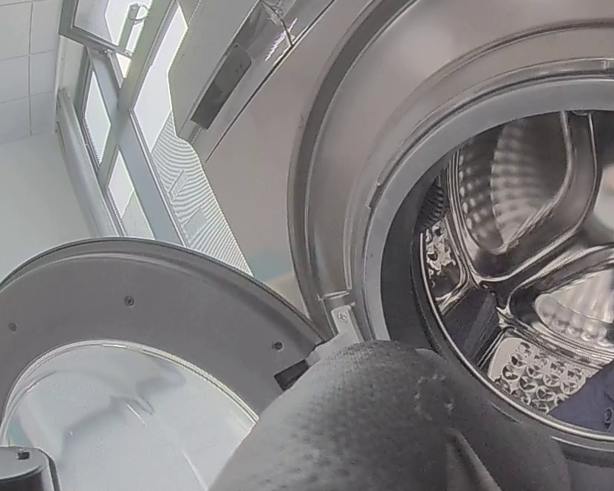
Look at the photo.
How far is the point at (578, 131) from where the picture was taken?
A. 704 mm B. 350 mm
B. 350 mm

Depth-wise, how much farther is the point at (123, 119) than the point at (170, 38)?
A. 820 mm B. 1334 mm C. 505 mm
A. 820 mm

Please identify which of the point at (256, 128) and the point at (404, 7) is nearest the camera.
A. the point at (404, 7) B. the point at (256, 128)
A. the point at (404, 7)

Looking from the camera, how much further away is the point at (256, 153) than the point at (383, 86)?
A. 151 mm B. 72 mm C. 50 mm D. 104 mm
D. 104 mm

